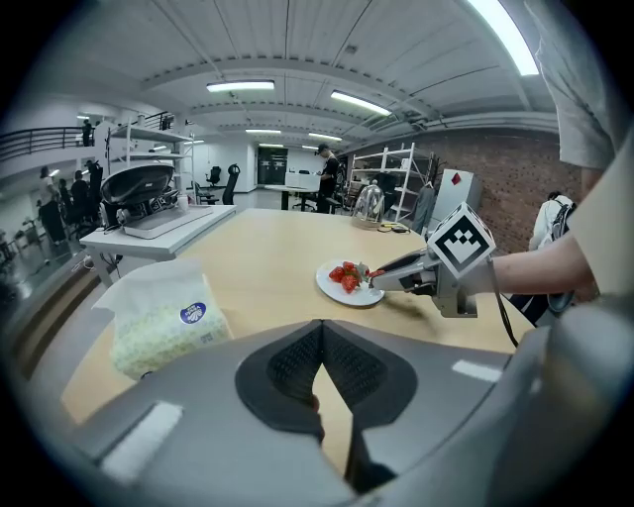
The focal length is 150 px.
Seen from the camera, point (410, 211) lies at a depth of 9.9 feet.
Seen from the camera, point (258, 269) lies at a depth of 1.1 feet.
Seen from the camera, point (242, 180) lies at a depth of 17.8 feet.
